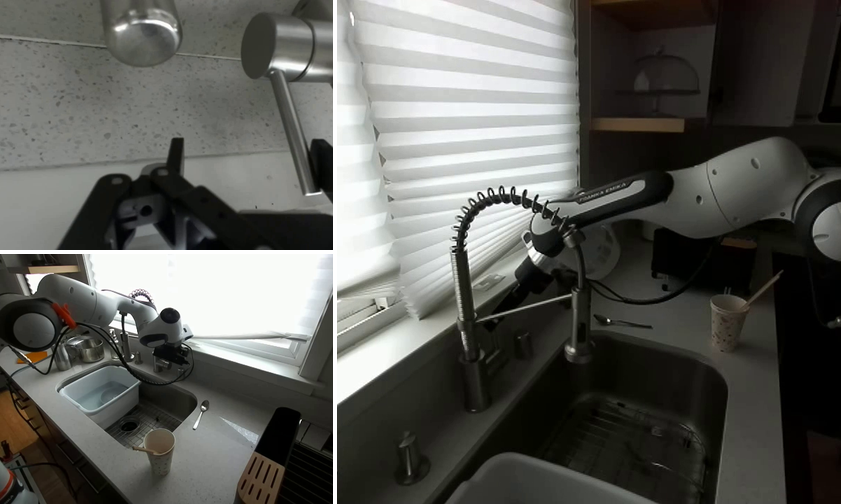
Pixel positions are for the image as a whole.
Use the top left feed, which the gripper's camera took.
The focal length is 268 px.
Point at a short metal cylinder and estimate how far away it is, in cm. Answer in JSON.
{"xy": [142, 34], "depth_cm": 14.3}
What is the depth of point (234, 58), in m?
0.276
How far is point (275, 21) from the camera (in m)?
0.169
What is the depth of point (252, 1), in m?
0.224
